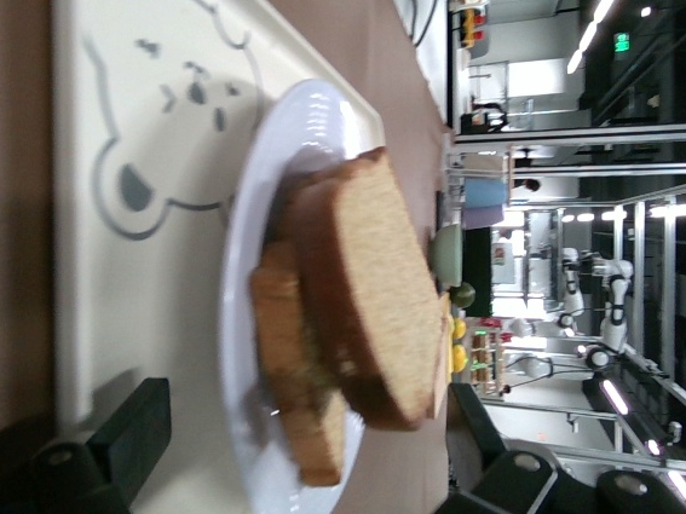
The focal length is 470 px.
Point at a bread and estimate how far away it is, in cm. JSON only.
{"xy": [309, 399], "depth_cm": 18.8}
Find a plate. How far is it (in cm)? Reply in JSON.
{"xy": [309, 132], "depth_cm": 22.7}
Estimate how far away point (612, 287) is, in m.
2.325
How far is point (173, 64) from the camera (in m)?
0.175
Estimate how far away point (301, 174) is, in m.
0.227
